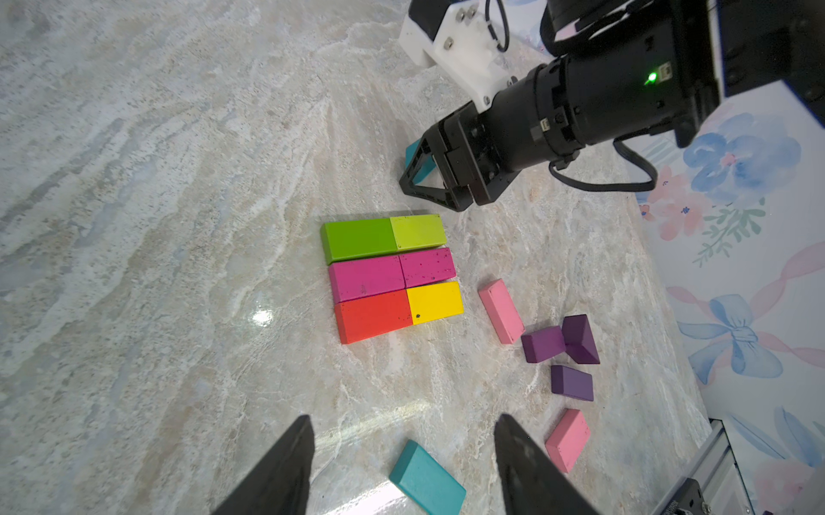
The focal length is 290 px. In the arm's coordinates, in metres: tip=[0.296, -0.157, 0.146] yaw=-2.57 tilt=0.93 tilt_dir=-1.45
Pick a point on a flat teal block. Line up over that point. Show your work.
Flat teal block: pixel (426, 479)
Going straight down, the gripper lands at: (311, 395)
Gap right in the picture ≈ 0.087 m
Gap up in the picture ≈ -0.057 m
Picture right, in the arm's axes = (cos(yaw), sin(yaw)) = (cos(-2.57), sin(-2.57)) = (-0.841, -0.541)
Picture up, in the arm's axes = (-sin(yaw), cos(yaw)) = (0.541, -0.841)
Move = gap right · picture right + gap up · picture up = 0.087 · (-0.841, -0.541) + (-0.057) · (0.541, -0.841) = (-0.104, 0.001) m
Goal = tip + move = (0.296, -0.157) + (-0.104, 0.001) = (0.192, -0.156) m
Distance to move = √((-0.104)² + 0.001²) = 0.104 m
Lined up to begin with (within 0.02 m)? 0.104 ≥ 0.02, so no
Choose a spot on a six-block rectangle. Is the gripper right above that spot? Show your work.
Six-block rectangle: pixel (392, 276)
Going straight down, the gripper lands at: (311, 395)
Gap right in the picture ≈ 0.054 m
Gap up in the picture ≈ 0.086 m
Picture right, in the arm's axes = (cos(yaw), sin(yaw)) = (cos(-2.57), sin(-2.57)) = (-0.841, -0.541)
Picture up, in the arm's axes = (-sin(yaw), cos(yaw)) = (0.541, -0.841)
Move = gap right · picture right + gap up · picture up = 0.054 · (-0.841, -0.541) + 0.086 · (0.541, -0.841) = (0.001, -0.102) m
Goal = tip + move = (0.296, -0.157) + (0.001, -0.102) = (0.297, -0.259) m
Distance to move = √(0.001² + (-0.102)²) = 0.102 m
Lined up (within 0.02 m)? 0.102 ≥ 0.02, so no
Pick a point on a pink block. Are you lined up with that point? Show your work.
Pink block: pixel (501, 310)
Going straight down, the gripper lands at: (311, 395)
Gap right in the picture ≈ 0.184 m
Gap up in the picture ≈ 0.070 m
Picture right, in the arm's axes = (cos(yaw), sin(yaw)) = (cos(-2.57), sin(-2.57)) = (-0.841, -0.541)
Picture up, in the arm's axes = (-sin(yaw), cos(yaw)) = (0.541, -0.841)
Move = gap right · picture right + gap up · picture up = 0.184 · (-0.841, -0.541) + 0.070 · (0.541, -0.841) = (-0.117, -0.158) m
Goal = tip + move = (0.296, -0.157) + (-0.117, -0.158) = (0.179, -0.315) m
Distance to move = √((-0.117)² + (-0.158)²) = 0.197 m
Lined up (within 0.02 m)? 0.197 ≥ 0.02, so no
